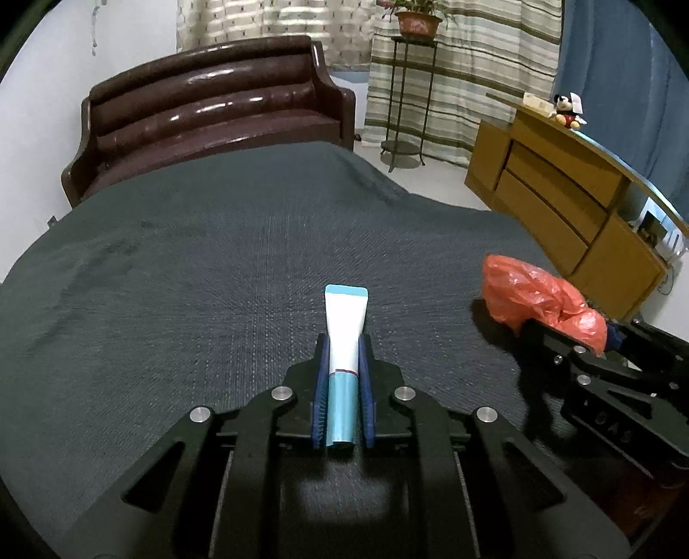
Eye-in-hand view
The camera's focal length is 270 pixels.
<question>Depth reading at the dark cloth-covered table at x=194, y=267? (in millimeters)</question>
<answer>Maybe 179 mm.</answer>
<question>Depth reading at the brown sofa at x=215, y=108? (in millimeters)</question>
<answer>It's roughly 1309 mm from the lens.</answer>
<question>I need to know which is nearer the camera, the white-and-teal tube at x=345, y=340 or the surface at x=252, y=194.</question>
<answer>The closer one is the white-and-teal tube at x=345, y=340.</answer>
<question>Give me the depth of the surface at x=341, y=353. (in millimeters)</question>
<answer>It's 115 mm away.</answer>
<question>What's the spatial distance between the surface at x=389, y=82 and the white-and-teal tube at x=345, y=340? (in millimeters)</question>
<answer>About 2068 mm apart.</answer>
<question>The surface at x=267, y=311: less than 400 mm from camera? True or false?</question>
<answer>True</answer>
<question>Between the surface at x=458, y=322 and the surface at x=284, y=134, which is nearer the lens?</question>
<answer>Should be the surface at x=458, y=322.</answer>
